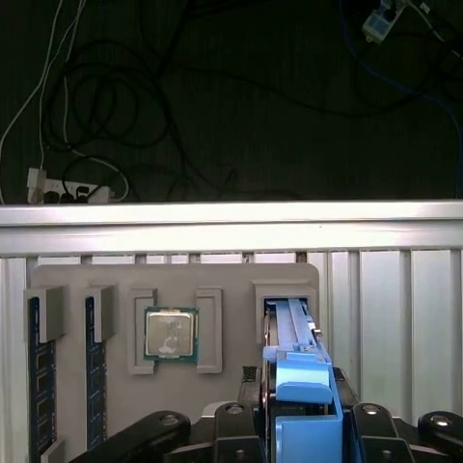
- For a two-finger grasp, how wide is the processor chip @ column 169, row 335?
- 3.6 cm
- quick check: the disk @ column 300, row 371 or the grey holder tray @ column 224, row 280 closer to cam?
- The disk
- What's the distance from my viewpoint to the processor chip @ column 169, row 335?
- 26.4 cm
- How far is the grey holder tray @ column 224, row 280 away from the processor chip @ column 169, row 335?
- 5.4 cm
